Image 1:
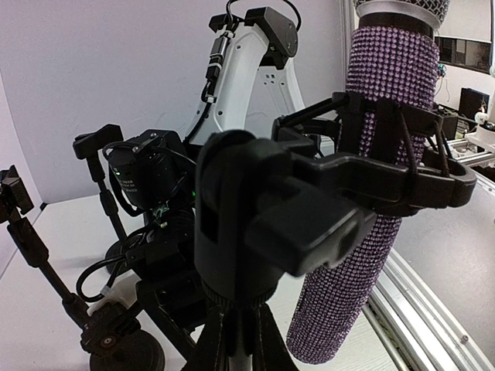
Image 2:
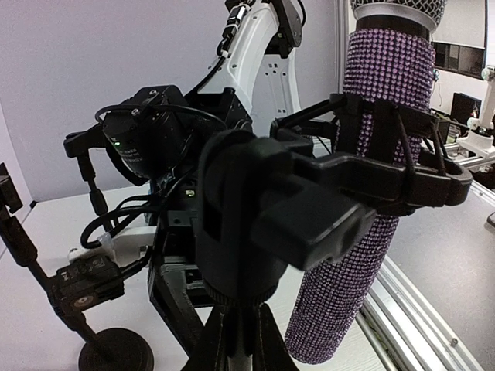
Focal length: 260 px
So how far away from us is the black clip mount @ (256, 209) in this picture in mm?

58

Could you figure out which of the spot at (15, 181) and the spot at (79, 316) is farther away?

spot at (15, 181)

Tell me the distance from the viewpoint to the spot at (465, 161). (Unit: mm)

686

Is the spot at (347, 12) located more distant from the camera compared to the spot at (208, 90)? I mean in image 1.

yes

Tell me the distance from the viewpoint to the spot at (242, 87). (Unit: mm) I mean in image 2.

281

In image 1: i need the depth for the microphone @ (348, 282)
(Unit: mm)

108

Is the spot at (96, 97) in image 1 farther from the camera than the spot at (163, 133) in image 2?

yes

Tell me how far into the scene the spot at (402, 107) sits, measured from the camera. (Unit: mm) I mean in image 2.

83

